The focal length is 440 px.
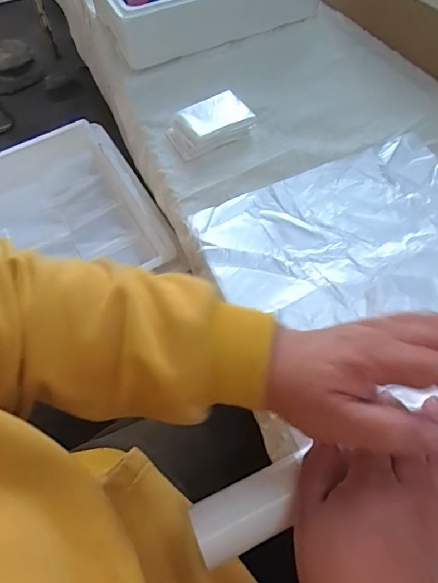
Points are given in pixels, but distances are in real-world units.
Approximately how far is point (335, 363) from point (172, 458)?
0.897 feet

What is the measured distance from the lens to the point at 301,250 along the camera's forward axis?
452 mm

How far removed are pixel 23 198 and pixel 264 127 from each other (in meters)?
0.392

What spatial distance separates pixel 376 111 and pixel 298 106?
3.89 inches

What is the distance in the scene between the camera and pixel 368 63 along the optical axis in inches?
23.20

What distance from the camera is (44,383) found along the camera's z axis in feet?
0.969

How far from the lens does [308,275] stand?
0.438m

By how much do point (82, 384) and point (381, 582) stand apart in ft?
0.668

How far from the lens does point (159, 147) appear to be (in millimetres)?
539

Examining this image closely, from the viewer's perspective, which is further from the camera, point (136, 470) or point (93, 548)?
point (136, 470)

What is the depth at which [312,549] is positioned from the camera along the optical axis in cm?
27.7

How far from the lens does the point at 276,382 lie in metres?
0.296

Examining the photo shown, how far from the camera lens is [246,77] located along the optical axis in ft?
1.916

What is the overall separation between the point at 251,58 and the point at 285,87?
8.5 centimetres

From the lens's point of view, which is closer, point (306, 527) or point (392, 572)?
point (392, 572)

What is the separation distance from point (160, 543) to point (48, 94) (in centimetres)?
145.4

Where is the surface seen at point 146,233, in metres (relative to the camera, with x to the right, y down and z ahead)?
(-0.098, -0.081, 0.585)

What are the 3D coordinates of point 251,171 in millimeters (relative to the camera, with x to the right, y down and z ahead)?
(38, -142, 504)

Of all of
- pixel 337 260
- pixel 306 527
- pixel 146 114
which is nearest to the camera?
pixel 306 527

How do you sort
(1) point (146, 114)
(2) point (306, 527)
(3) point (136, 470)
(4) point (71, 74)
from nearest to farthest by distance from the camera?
1. (2) point (306, 527)
2. (3) point (136, 470)
3. (1) point (146, 114)
4. (4) point (71, 74)

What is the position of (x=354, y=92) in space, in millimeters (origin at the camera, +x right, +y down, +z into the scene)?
(181, -268, 563)

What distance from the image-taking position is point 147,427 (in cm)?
49.7

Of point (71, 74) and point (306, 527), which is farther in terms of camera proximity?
point (71, 74)
